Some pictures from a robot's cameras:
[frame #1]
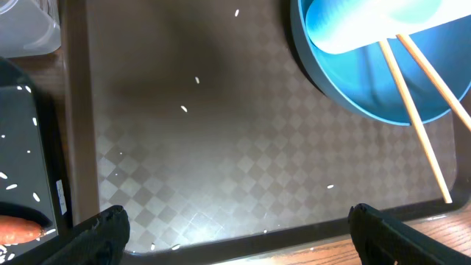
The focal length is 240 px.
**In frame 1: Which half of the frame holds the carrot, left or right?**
left

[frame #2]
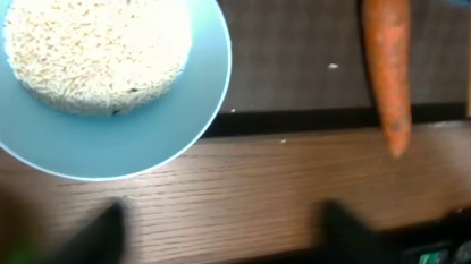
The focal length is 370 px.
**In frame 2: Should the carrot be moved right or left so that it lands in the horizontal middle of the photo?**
left

